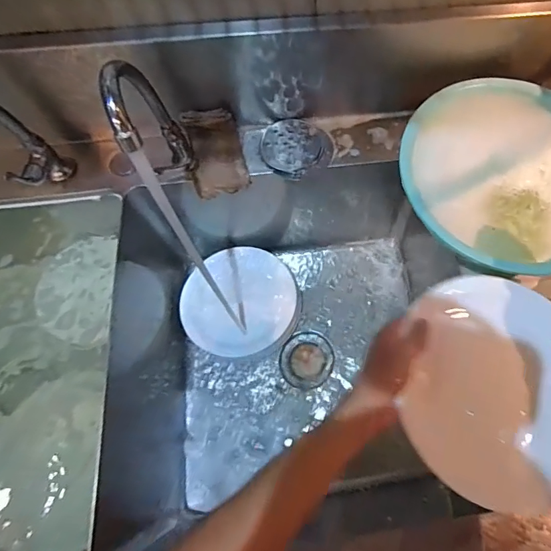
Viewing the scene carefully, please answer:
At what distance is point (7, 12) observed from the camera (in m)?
0.574

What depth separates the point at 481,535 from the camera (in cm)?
53.8

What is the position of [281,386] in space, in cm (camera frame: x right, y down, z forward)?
(2.4, 22.4, 97.3)

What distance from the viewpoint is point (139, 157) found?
1.549ft

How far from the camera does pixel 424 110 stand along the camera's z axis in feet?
1.954

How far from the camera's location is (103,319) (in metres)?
0.694

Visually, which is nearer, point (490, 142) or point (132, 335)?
point (490, 142)

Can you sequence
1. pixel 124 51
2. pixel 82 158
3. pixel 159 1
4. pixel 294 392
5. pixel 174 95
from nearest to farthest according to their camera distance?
pixel 159 1, pixel 124 51, pixel 174 95, pixel 82 158, pixel 294 392

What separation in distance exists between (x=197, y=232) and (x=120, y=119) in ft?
1.751

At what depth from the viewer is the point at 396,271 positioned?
3.300 ft

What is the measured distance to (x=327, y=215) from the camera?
3.499ft

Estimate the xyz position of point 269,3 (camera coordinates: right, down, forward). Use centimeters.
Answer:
(-0.9, -37.1, 54.9)

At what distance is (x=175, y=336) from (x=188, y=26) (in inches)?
24.52

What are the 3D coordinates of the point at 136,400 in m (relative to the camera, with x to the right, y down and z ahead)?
(-0.237, 0.212, 0.879)

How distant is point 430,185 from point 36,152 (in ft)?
1.967

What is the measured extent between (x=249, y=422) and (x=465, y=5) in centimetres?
85.7

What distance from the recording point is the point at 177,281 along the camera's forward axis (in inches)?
38.46

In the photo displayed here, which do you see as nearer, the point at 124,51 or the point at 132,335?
the point at 124,51

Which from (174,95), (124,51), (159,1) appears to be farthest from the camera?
(174,95)

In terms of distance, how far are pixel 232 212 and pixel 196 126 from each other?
0.930 feet

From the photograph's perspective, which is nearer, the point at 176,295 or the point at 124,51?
the point at 124,51

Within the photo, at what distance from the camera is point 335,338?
0.990m

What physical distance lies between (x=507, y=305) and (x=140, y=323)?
0.648m
